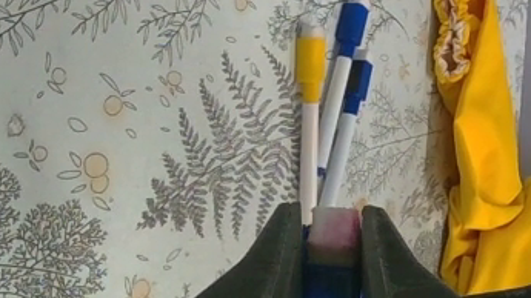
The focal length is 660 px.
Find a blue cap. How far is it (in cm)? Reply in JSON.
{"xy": [350, 29], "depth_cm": 38.8}
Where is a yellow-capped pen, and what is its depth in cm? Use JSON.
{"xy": [308, 51], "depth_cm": 35.5}
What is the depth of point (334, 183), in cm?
38.6
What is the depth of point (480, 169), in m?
0.524
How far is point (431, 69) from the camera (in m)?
0.508
